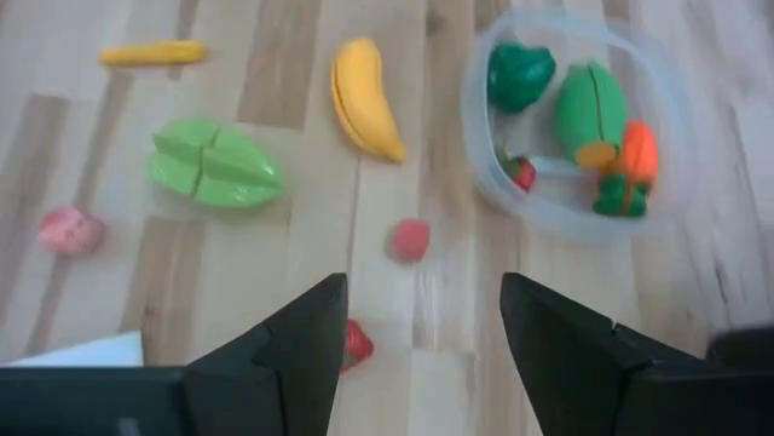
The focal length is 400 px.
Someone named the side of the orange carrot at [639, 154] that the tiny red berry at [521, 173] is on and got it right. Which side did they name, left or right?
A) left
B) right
A) left
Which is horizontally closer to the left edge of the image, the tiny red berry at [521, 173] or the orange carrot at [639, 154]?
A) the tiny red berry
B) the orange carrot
A) the tiny red berry
